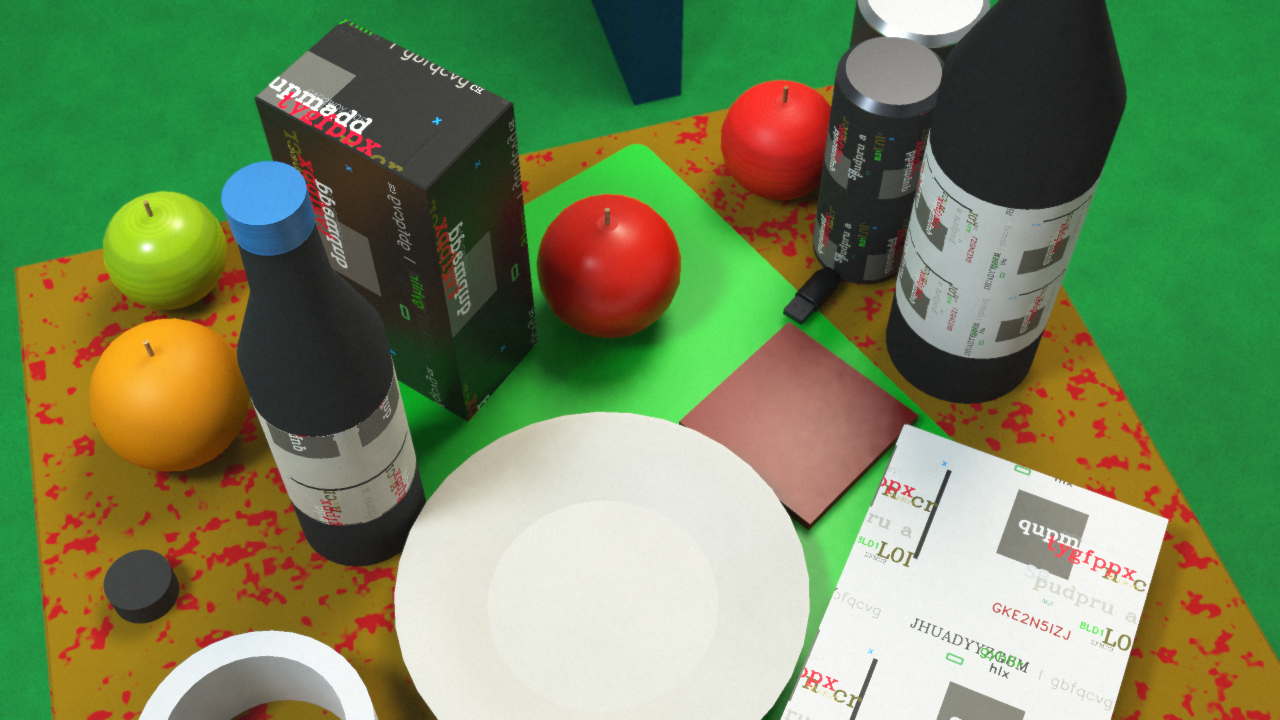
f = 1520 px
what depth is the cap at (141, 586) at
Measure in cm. Around 69.5 cm
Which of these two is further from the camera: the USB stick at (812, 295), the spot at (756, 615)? The USB stick at (812, 295)
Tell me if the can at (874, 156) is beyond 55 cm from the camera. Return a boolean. True
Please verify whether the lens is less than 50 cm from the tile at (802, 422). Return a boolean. False
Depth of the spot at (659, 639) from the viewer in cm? Around 68.9 cm
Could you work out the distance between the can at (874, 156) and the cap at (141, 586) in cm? Around 39.4 cm
